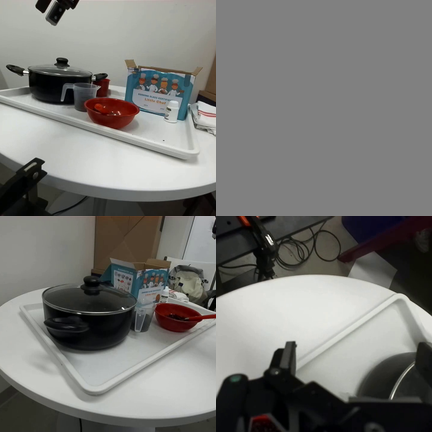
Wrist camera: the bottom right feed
So how far away from us is the spot at (344, 253) in this picture?
a: 1.3 m
b: 0.8 m
Answer: a
Can you tell how far the spot at (340, 262) is from the camera?
a: 0.5 m
b: 1.3 m
c: 0.8 m
Answer: b
Give the 3D distance separating the spot at (269, 360) and the spot at (347, 257).
a: 0.4 m
b: 1.0 m
c: 0.6 m
d: 0.2 m
Answer: b
is the spot at (347, 257) further away than 0.6 m from cam
a: Yes
b: No
Answer: a
Now find how far the spot at (341, 408) is from the spot at (340, 262).
a: 1.8 m
b: 1.3 m
c: 2.6 m
Answer: b
What's the distance from my viewpoint to the spot at (334, 234)?
a: 0.7 m
b: 1.3 m
Answer: b
distance from camera to the spot at (264, 330)?
a: 0.4 m
b: 0.2 m
c: 0.7 m
d: 1.4 m
Answer: a
How far off is the spot at (269, 360) from whoever took this picture?
a: 0.3 m
b: 0.4 m
Answer: b
